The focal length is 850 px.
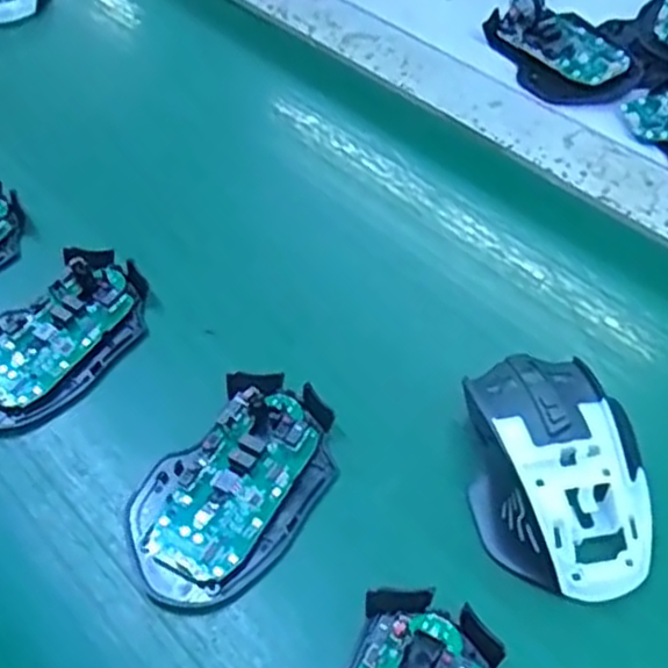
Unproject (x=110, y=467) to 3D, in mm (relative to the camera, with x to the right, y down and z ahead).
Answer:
(-107, 64, 404)

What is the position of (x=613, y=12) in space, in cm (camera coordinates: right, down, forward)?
(20.5, -23.6, 63.2)

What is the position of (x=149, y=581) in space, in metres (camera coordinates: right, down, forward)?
(-0.080, 0.108, 0.366)

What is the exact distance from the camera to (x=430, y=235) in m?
0.494

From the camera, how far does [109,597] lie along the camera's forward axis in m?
0.365

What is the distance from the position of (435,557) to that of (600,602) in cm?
6.9

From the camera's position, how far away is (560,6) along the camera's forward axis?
24.22 inches

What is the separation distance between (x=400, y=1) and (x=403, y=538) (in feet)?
1.435

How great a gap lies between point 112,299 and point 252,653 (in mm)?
206

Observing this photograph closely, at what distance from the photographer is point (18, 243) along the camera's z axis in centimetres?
49.8

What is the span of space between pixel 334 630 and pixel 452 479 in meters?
0.089

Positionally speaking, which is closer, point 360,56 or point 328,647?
point 328,647

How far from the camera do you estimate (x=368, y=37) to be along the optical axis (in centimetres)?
61.8

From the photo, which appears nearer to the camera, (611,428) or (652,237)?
(611,428)

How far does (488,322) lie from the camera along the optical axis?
451 mm

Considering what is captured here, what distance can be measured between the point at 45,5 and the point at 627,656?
62.2cm

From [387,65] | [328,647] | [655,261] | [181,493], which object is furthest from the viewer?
[387,65]

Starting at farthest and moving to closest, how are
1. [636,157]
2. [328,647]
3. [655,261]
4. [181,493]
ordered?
[636,157], [655,261], [181,493], [328,647]

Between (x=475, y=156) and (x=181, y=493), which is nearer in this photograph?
(x=181, y=493)

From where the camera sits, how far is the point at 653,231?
0.489m

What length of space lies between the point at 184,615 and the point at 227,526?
0.041 metres

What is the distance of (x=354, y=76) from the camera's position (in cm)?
59.1

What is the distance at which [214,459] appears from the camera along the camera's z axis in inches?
15.48
